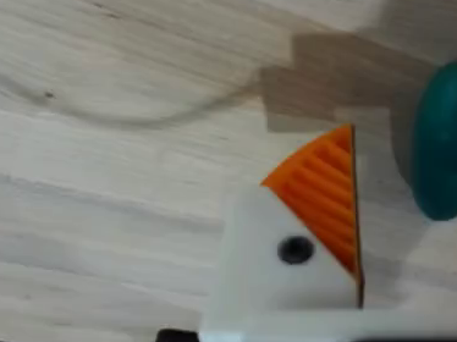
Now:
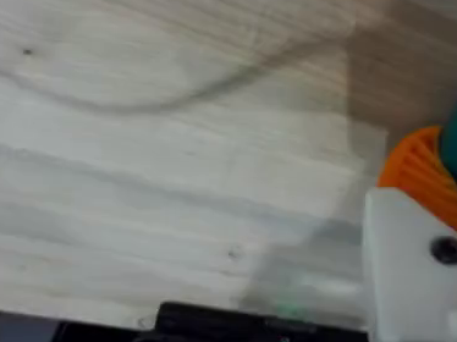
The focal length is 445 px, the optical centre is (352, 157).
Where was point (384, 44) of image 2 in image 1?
[362, 82]
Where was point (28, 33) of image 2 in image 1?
[52, 79]
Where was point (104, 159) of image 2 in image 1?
[113, 190]
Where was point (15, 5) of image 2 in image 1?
[42, 56]
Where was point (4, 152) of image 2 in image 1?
[23, 185]
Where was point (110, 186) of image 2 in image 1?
[118, 215]
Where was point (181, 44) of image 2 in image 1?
[185, 86]
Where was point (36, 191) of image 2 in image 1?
[49, 222]
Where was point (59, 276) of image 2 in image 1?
[65, 305]
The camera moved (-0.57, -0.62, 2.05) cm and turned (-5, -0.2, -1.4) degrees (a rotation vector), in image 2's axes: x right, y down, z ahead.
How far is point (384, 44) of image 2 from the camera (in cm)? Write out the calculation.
Match in image 1: (362, 82)
Lens distortion: small
Without the rotation = (362, 82) rotated by (5, 0.2, 1.4) degrees = (366, 42)
Shift in x = 366 - 384 = -18 px
Pixels from centre = 366 - 352 = 14 px
Depth = (focal length · move right - pixels from centre · move ahead) / shift = (445 · (-0.57) - 14 · 2.05) / (-18) = (-253.65 - 28.7) / (-18) = -282.35 / (-18) = 15.7 cm
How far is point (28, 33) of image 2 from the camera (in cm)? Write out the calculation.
Match in image 1: (52, 79)
Lens distortion: small
Without the rotation = (52, 79) rotated by (5, 0.2, 1.4) degrees = (51, 31)
Shift in x = 51 - 28 = 23 px
Pixels from centre = 51 - 352 = -301 px
Depth = (focal length · move right - pixels from centre · move ahead) / shift = (445 · (-0.57) - (-301) · 2.05) / 23 = (-253.65 - (-617.05)) / 23 = 363.4 / 23 = 15.8 cm
